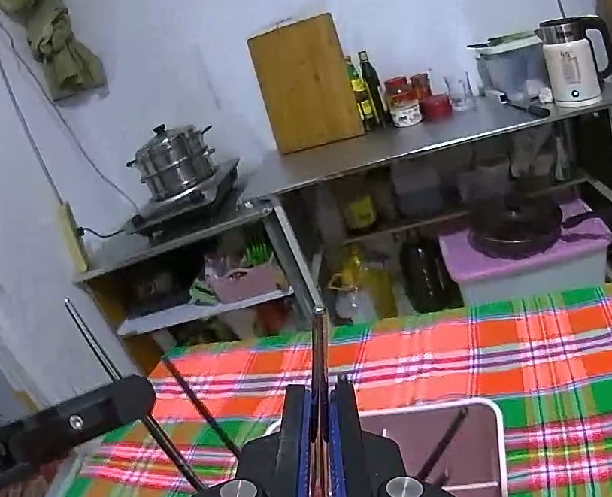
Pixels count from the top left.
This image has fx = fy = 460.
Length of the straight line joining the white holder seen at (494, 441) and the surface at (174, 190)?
136.0 centimetres
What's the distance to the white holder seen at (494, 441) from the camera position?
23.0 centimetres
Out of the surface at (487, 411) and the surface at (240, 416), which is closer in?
The surface at (487, 411)
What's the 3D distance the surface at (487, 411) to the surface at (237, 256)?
121.9 centimetres
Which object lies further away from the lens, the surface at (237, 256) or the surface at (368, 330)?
The surface at (237, 256)
